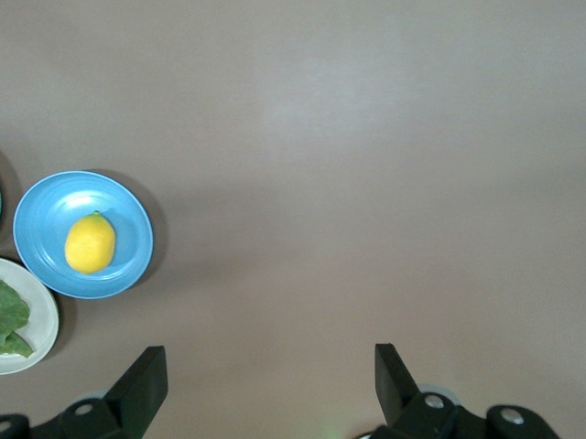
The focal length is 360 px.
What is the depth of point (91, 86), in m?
0.508
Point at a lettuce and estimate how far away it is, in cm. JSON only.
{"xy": [10, 317], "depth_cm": 54.5}
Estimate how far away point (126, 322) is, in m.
0.594
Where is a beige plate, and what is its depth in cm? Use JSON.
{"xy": [44, 316], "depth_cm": 56.2}
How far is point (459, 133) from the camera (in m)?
0.560
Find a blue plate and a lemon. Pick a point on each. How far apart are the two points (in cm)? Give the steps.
Blue plate: pixel (125, 228), depth ~ 55.1 cm
Lemon: pixel (90, 244), depth ~ 49.3 cm
Offset in the image plane ~ 3.2 cm
Depth offset = 55.1 - 49.3 = 5.8 cm
Distance = sqrt(offset in the image plane**2 + depth offset**2) = sqrt(3.2**2 + 5.8**2) = 6.6 cm
